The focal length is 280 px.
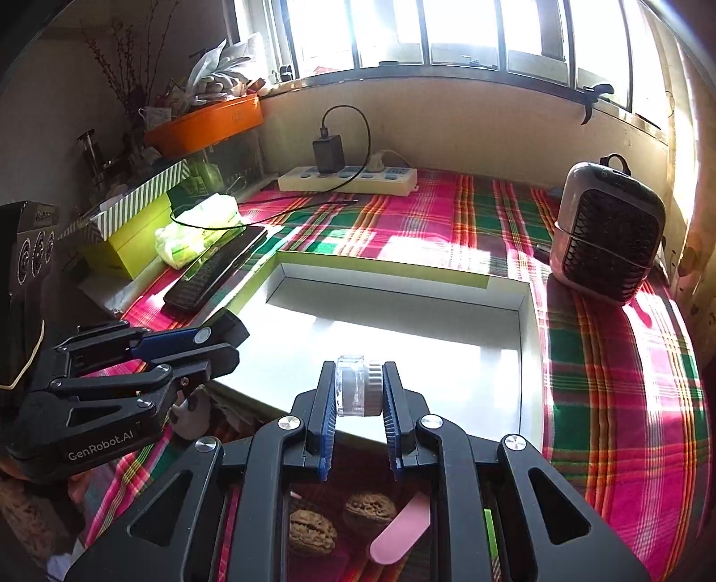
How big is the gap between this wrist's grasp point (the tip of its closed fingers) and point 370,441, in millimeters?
38

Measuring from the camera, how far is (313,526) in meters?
0.108

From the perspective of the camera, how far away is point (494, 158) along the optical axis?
0.424 m

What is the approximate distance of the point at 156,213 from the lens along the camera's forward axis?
375 millimetres

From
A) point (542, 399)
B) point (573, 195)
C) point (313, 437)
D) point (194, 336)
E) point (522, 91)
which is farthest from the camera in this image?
point (522, 91)

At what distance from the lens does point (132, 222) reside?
0.330 meters

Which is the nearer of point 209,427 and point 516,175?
point 209,427

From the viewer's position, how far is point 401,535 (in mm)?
101

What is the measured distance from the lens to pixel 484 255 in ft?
0.925

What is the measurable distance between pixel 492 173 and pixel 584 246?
326mm

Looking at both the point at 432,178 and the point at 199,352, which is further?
the point at 432,178

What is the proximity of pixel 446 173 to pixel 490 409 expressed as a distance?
0.454 metres

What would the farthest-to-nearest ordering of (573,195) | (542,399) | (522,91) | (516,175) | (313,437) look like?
(516,175)
(522,91)
(573,195)
(542,399)
(313,437)

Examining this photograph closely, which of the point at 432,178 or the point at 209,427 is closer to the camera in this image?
the point at 209,427

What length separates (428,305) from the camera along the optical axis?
0.236 metres

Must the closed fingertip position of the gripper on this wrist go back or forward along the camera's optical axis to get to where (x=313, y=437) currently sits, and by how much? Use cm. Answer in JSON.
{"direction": "back", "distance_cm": 5.5}

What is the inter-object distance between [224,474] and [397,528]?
0.099 meters

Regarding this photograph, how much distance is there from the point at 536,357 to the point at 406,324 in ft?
0.360

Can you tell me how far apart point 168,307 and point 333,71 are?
1.707 feet

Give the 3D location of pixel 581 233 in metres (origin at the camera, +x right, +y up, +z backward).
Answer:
(0.209, 0.061, -0.185)

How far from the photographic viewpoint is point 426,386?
0.604 feet

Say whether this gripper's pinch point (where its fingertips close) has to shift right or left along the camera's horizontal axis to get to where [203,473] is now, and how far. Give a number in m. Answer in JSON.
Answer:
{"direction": "left", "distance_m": 0.041}

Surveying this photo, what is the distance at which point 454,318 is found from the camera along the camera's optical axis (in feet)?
0.729

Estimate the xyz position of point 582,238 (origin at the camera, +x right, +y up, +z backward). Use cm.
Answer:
(21.1, 5.7, -18.6)

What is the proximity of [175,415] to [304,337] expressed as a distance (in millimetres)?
129

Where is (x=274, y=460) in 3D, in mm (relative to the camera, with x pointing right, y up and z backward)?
(-22, -42, -62)

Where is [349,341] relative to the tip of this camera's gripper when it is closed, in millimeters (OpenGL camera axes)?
(-6, 3, -91)
